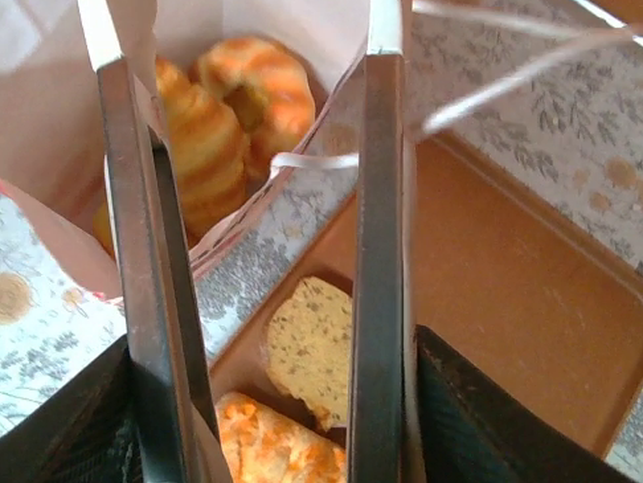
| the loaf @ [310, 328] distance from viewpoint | 38.1cm |
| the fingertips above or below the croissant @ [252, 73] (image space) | below |
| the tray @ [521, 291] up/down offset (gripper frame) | 20.0cm down |
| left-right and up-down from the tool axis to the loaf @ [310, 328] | 3.1cm right, 19.8cm down |
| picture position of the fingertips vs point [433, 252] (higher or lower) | lower |
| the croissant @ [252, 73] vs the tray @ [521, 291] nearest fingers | the croissant |
